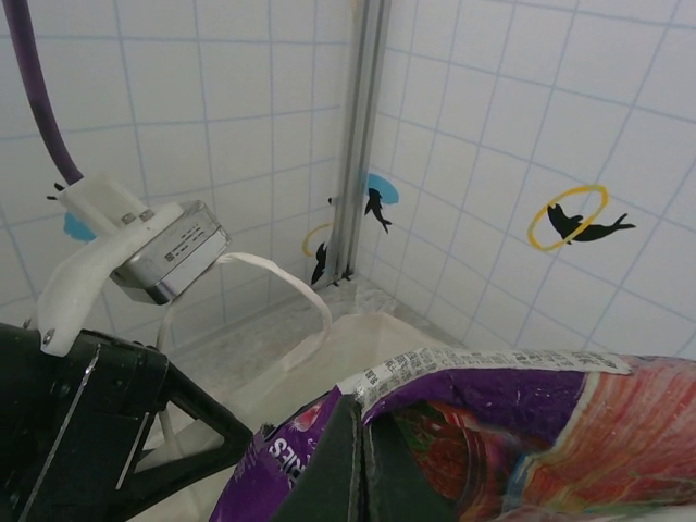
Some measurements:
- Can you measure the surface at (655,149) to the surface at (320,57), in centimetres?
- 41.1 centimetres.
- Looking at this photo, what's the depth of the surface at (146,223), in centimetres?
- 16.6 centimetres.
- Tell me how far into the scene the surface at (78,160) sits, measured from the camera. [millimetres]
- 429 millimetres.
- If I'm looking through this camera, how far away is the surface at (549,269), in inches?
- 20.9 inches.
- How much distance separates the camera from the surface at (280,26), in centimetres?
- 51.1 centimetres.
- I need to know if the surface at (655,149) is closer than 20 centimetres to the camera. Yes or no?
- No.
